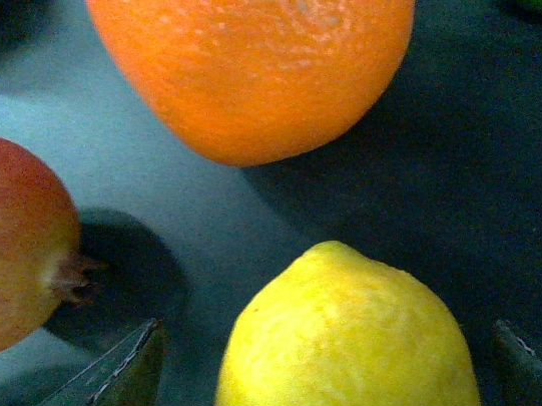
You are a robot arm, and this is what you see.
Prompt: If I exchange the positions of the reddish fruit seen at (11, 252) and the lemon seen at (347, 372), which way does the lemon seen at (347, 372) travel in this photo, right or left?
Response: left

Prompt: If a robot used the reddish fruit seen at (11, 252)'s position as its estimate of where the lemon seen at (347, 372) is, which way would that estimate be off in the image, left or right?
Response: left

